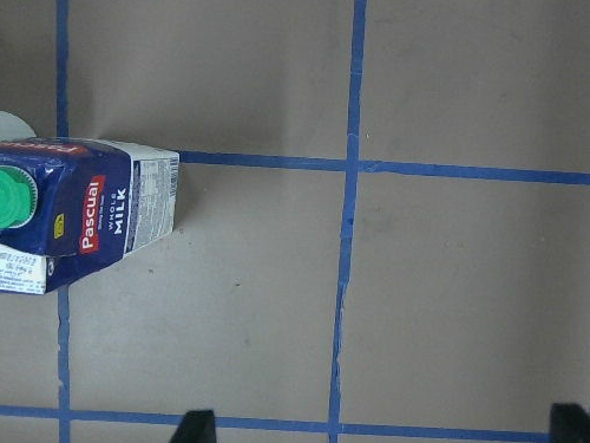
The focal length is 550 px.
Tool tip up/down in camera frame to the green cap at (1, 191) = up
hand lateral shift for the green cap at (1, 191) = left by 18.0 cm
forward distance from the fingertips along the tool axis to the green cap at (1, 191) = 11.9 cm
